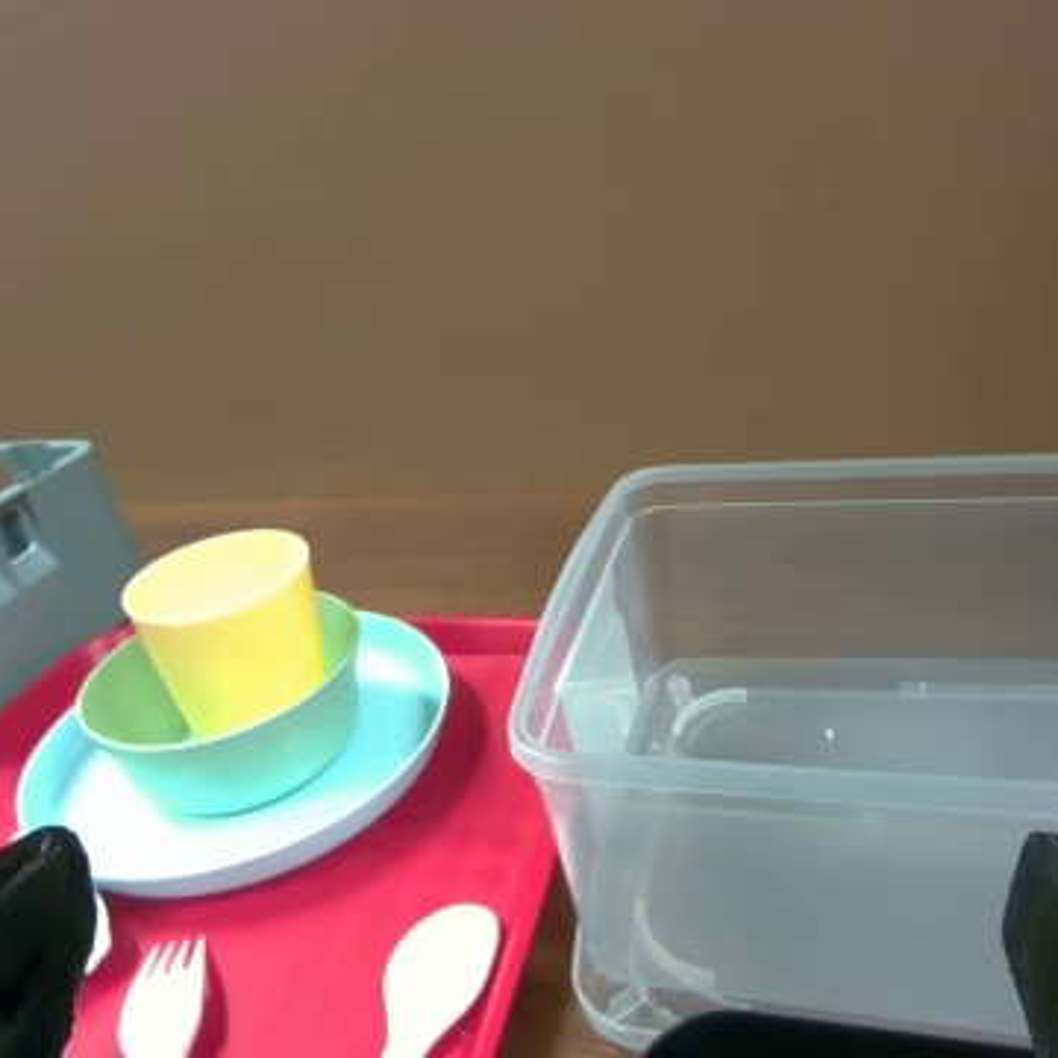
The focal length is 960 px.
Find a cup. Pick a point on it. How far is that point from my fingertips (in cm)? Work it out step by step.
Where the fingertips would meet: at (547, 876), depth ≈ 9.5 cm
Cup: at (221, 598), depth ≈ 37.8 cm
Forward = object depth - fingertip depth = 37.8 - 9.5 = 28.3 cm
Right of the fingertips ≈ -13.0 cm
Down from the fingertips ≈ -0.6 cm
Straight-line distance = sqrt(forward^2 + right^2 + down^2) = sqrt(28.3^2 + (-13.0)^2 + (-0.6)^2) = 31.1 cm
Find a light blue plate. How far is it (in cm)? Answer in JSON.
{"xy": [163, 853], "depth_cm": 36.9}
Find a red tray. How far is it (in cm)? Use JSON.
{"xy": [301, 930], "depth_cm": 33.1}
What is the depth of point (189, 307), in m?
0.673
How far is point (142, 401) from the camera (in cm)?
71.7
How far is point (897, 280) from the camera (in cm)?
55.1
